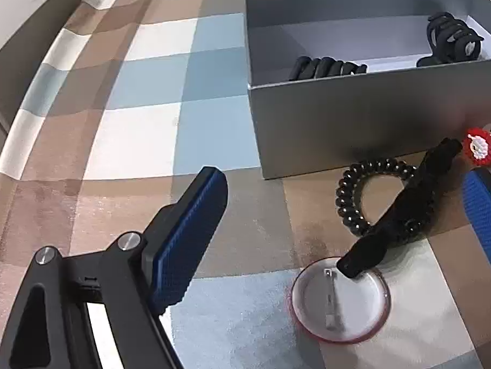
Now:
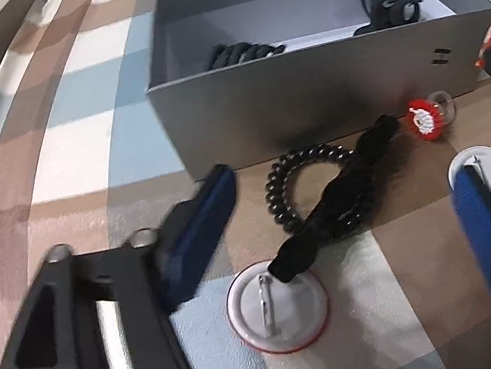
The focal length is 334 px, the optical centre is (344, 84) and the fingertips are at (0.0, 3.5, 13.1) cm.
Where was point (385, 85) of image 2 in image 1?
[449, 112]
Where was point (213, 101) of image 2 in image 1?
[302, 108]
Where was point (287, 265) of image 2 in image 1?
[355, 262]
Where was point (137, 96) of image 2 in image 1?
[207, 93]
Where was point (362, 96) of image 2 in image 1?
[427, 120]
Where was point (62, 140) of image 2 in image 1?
[122, 123]
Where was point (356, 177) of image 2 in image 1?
[423, 190]
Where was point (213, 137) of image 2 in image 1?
[295, 140]
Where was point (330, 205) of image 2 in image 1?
[400, 211]
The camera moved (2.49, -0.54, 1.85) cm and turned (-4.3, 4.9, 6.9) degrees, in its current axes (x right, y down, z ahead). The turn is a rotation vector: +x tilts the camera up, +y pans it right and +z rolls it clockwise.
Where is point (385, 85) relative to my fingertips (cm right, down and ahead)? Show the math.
In image 1: (449, 112)
Lens distortion: too large to triangulate
Depth by eye ≈ 17.1 cm
Right of the camera = (x - centre x) × depth / focal length = (385 - 344) × 17.1 / 334 = 2.1 cm
Down from the camera = (y - centre y) × depth / focal length = (85 - 84) × 17.1 / 334 = 0.1 cm
From the fingertips = (right, down, depth) - fingertips = (2.1, 0.1, 17.1) - (0.0, 3.5, 13.1) = (2.1, -3.4, 4.0) cm
Would the fingertips close on that exact spot? no
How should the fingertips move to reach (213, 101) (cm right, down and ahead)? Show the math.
In image 1: (302, 108)
Lens distortion: too large to triangulate
Depth by eye ≈ 13.1 cm
Right of the camera ≈ -5.5 cm
Down from the camera ≈ 0.7 cm
From the fingertips = (right, down, depth) - fingertips = (-5.5, 0.7, 13.1) - (0.0, 3.5, 13.1) = (-5.5, -2.8, 0.0) cm
Would the fingertips close on that exact spot? no
